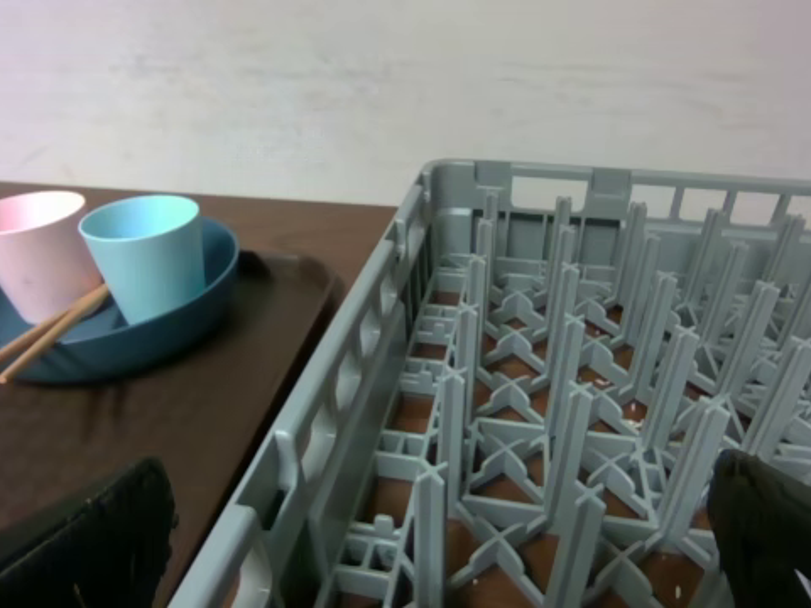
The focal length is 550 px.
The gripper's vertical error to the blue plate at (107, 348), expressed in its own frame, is 0.094 m down.
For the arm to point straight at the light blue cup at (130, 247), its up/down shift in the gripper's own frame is 0.043 m down.
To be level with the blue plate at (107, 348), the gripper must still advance 0.218 m.
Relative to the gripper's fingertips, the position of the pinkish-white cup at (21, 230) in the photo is higher.
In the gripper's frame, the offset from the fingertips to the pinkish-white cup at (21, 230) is 0.268 m to the left, 0.034 m down and 0.269 m forward.
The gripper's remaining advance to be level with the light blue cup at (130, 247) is 0.259 m.
